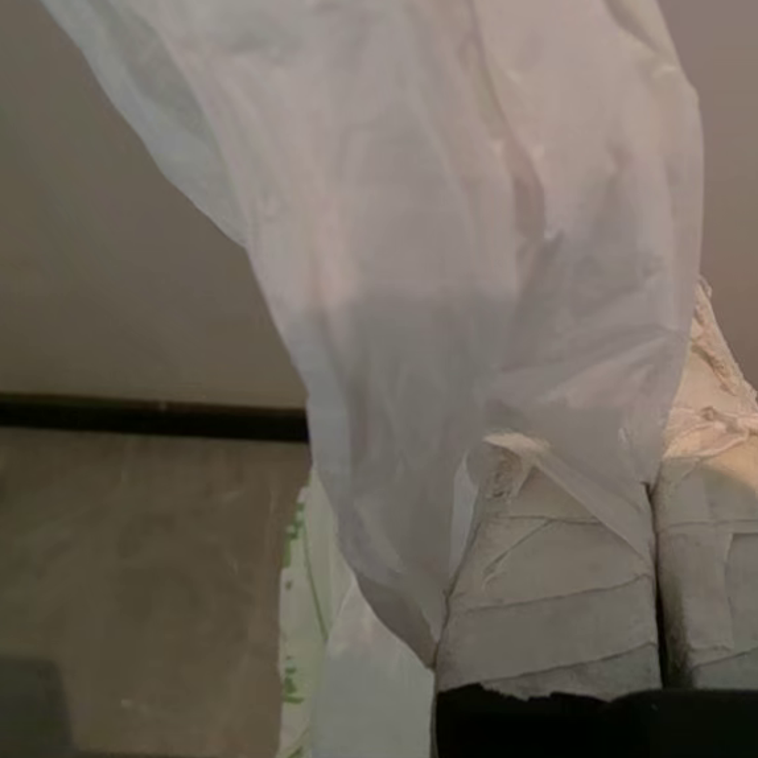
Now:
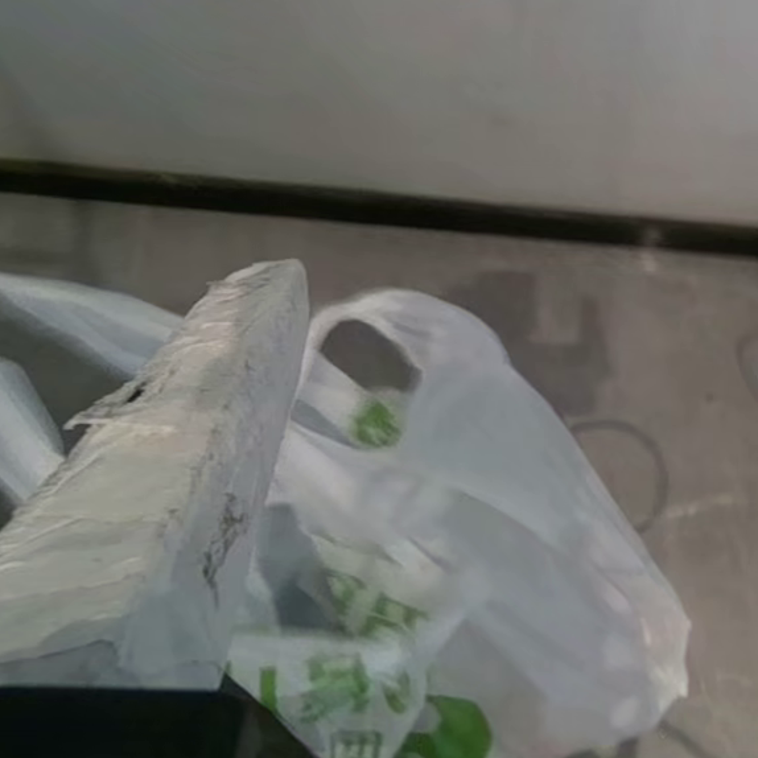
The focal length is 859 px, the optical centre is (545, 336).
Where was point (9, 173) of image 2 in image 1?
[13, 408]
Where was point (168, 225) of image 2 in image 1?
[154, 450]
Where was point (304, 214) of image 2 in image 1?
[281, 436]
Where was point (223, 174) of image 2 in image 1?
[212, 401]
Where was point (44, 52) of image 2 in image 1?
[76, 289]
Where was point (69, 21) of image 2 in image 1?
[104, 261]
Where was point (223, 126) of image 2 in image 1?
[219, 352]
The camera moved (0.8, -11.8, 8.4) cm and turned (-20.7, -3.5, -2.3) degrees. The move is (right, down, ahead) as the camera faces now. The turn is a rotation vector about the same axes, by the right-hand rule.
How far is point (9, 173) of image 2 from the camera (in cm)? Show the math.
In image 1: (13, 408)
Lens distortion: small
With the camera's turn undone = (13, 408) rotated by (20.7, 3.5, 2.3) degrees = (68, 73)
Shift in y = 73 - 173 = -100 px
Pixels from centre = 73 - 336 = -263 px
Depth = (focal length * move down - pixels from centre * move ahead) / shift = (859 * (-11.8) - (-263) * 8.4) / (-100) = (-10136.2 - (-2209.2)) / (-100) = -7927 / (-100) = 79.3 cm
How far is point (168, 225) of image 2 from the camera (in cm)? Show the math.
In image 1: (154, 450)
Lens distortion: small
With the camera's turn undone = (154, 450) rotated by (20.7, 3.5, 2.3) degrees = (211, 122)
Shift in y = 122 - 225 = -103 px
Pixels from centre = 122 - 336 = -214 px
Depth = (focal length * move down - pixels from centre * move ahead) / shift = (859 * (-11.8) - (-214) * 8.4) / (-103) = (-10136.2 - (-1797.6)) / (-103) = -8338.6 / (-103) = 81.0 cm
